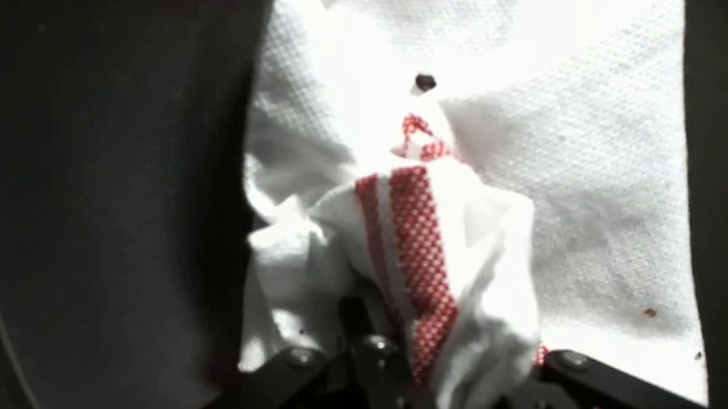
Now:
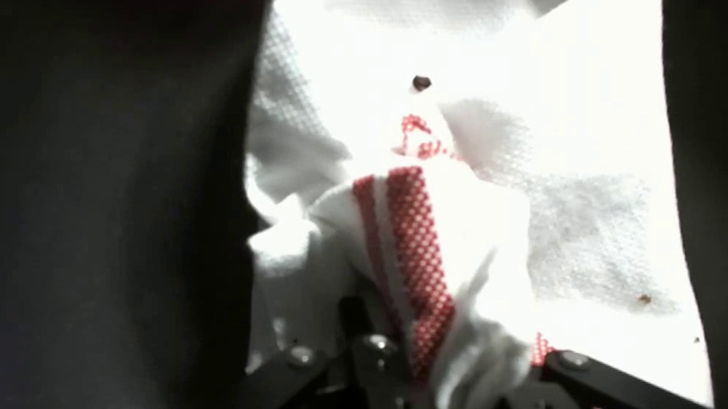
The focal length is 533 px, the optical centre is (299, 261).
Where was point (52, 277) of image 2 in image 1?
[111, 210]
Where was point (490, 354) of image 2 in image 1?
moved
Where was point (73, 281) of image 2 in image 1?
[131, 215]
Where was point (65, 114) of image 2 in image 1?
[116, 38]
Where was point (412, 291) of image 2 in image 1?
moved
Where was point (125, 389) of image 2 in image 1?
[187, 325]
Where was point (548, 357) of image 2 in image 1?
moved
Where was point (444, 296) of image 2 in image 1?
moved
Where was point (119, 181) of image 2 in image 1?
[172, 111]
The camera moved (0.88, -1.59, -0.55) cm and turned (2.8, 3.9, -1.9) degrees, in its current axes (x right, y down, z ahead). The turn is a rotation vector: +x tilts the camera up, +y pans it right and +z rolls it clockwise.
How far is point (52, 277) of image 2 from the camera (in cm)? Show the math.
In image 1: (111, 210)
Lens distortion: small
Corrected for the turn = (111, 210) rotated by (-2.8, -3.9, 1.9) degrees = (71, 228)
Shift in y = 228 − 277 = -49 px
Pixels from centre = 228 − 261 = -33 px
Depth = (focal length × move down − pixels from centre × move ahead) / shift = (533 × (-1.59) − (-33) × (-0.55)) / (-49) = (-847.47 − 18.15) / (-49) = -865.62 / (-49) = 17.7 cm
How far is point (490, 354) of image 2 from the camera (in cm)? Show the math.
In image 1: it moved, so can't triangulate
Depth by eye ≈ 11.4 cm
